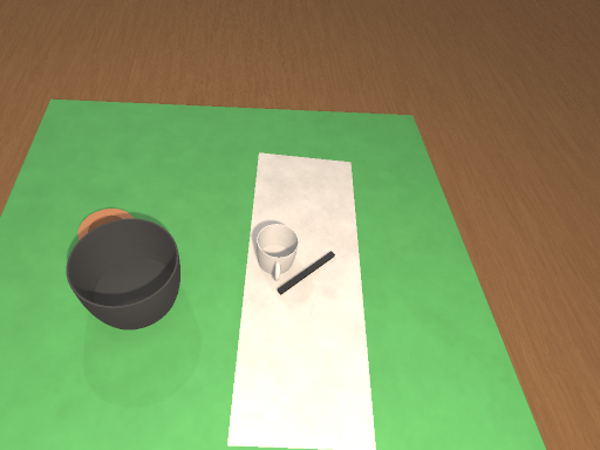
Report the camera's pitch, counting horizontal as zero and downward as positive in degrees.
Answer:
Roughly 52 degrees.
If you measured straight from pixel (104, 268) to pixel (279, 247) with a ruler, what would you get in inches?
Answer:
Roughly 14.0 in.
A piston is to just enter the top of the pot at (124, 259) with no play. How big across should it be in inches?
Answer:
Roughly 6.9 in.
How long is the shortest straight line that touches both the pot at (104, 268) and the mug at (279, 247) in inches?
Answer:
Roughly 6.0 in.
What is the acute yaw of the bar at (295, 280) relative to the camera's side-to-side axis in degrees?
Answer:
Roughly 41 degrees.
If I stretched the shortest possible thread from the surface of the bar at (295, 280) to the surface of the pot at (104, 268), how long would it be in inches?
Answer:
Roughly 7.5 in.
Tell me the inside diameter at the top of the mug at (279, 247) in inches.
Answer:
Roughly 3.2 in.
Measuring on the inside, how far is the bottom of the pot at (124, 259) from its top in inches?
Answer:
Roughly 4.4 in.
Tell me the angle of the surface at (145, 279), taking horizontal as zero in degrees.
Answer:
Roughly 0 degrees.
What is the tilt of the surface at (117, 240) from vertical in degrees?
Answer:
Roughly 5 degrees.
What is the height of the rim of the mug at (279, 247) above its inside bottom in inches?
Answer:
Roughly 2.7 in.
